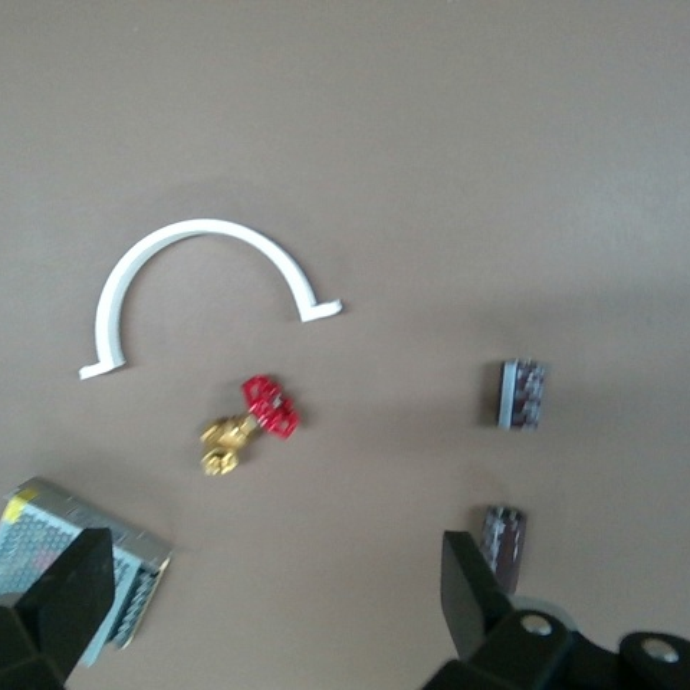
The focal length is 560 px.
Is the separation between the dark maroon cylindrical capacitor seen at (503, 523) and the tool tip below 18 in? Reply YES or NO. YES
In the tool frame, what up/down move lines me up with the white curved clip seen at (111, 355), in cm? The up/down move of the end effector in its own frame that lines it up with the white curved clip seen at (111, 355) is 3.6 cm up.
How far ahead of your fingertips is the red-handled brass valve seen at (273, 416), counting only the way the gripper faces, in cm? Along the tool axis, the red-handled brass valve seen at (273, 416) sits beyond the tool tip by 22.9 cm.
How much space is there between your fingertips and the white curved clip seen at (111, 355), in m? The distance separating the white curved clip seen at (111, 355) from the fingertips is 0.299 m.
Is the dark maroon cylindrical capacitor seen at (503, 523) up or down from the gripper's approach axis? In gripper coordinates, pointing straight at the dark maroon cylindrical capacitor seen at (503, 523) requires the gripper to move down.
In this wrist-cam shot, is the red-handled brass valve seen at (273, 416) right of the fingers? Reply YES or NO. NO
